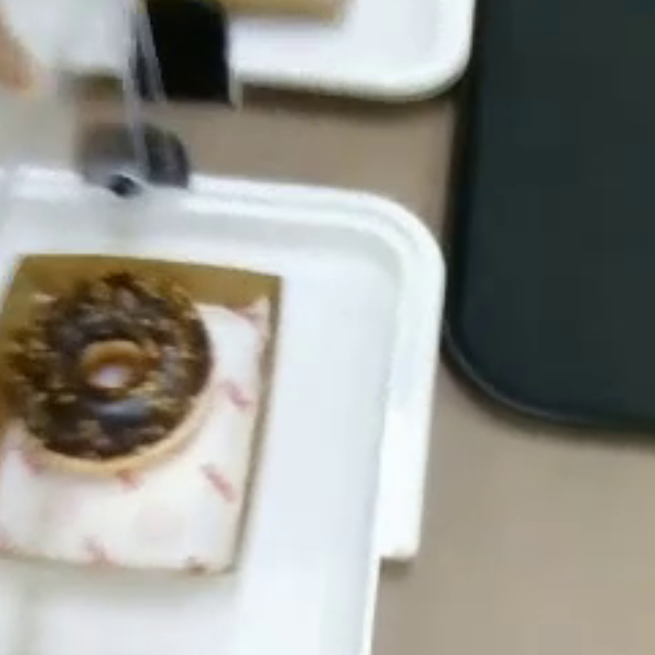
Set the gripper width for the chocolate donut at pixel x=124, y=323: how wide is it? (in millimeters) 92mm.
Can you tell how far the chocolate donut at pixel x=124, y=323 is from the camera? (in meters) 0.421m.
